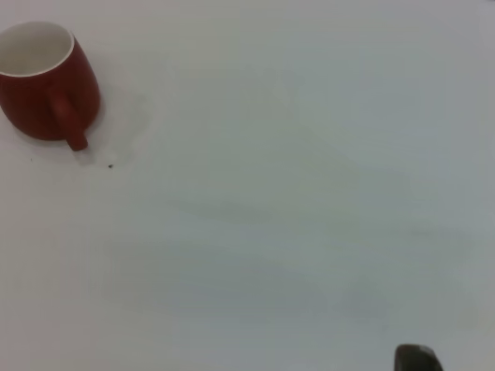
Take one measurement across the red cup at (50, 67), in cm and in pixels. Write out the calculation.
Real size: about 10.7 cm
Edges: (50, 23), (50, 139)
Size in pixels = 139 - 23 = 116 px
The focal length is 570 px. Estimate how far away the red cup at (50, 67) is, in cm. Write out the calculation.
Distance = focal length * real size / size in pixels = 570 * 10.7 / 116 = 52.6 cm
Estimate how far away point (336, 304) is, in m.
0.489
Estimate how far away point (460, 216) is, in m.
0.536
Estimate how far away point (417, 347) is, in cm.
47.1
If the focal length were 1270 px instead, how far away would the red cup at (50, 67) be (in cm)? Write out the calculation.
Distance = focal length * real size / size in pixels = 1270 * 10.7 / 116 = 117.1 cm
